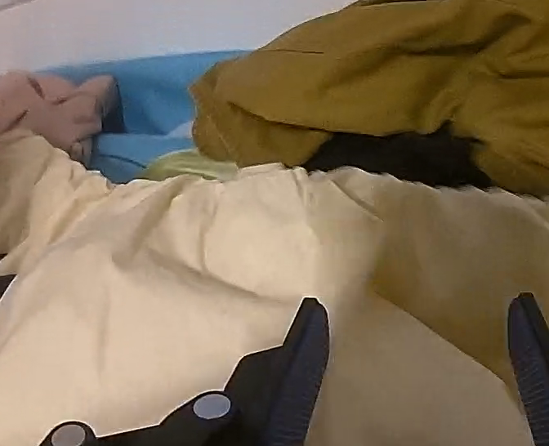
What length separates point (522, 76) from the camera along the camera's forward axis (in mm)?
191

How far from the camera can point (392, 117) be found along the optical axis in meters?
0.212

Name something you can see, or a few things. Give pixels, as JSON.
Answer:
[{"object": "cream garment", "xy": [167, 310]}, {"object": "pink garment", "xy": [30, 113]}]

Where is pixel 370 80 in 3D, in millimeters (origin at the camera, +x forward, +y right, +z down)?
(215, 41, -63)

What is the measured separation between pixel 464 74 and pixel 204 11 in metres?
0.265

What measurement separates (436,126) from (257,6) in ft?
0.732

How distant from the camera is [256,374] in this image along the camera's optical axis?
91mm

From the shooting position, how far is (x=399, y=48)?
20.9 cm

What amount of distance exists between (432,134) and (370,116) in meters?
0.028

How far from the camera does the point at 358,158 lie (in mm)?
217

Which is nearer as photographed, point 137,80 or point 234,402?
point 234,402

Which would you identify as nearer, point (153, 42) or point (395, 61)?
point (395, 61)

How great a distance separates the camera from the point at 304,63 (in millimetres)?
230

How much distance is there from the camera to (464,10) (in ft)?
0.638

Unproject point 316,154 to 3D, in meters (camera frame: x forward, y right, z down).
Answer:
(0.230, 0.019, -0.031)

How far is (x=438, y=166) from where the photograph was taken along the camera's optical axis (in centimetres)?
19.9

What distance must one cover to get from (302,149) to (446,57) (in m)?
0.077
